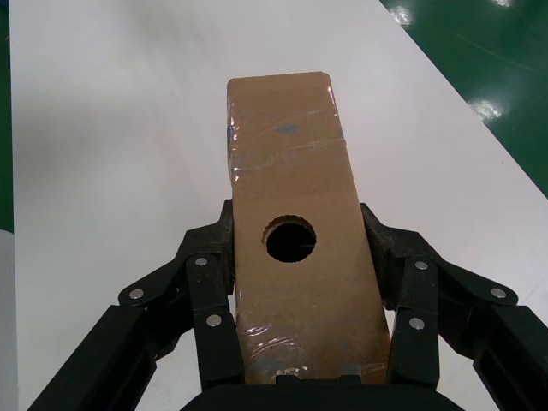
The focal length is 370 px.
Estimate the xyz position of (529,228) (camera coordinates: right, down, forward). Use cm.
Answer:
(25.9, 2.3, 37.4)

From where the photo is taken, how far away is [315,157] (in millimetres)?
156

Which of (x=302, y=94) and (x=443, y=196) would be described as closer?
(x=302, y=94)

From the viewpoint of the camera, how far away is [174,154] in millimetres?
437

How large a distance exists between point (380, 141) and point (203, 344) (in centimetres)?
39.0

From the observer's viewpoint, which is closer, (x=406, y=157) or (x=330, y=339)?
(x=330, y=339)

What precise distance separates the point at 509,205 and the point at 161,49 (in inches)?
18.95

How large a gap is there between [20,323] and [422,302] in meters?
0.387

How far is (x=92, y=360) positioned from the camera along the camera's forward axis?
81 millimetres

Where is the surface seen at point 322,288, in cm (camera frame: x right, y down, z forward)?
(1.7, 2.9, 12.8)

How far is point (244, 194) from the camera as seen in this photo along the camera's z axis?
14.9 centimetres

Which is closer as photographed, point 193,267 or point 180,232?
point 193,267

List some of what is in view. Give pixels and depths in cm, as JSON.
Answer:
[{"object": "box", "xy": [286, 154], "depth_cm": 15.7}]

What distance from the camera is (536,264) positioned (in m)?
0.357

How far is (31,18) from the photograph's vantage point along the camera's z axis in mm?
573

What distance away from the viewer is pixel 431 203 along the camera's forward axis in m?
0.392

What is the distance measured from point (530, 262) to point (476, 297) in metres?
0.319

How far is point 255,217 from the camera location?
0.472 ft
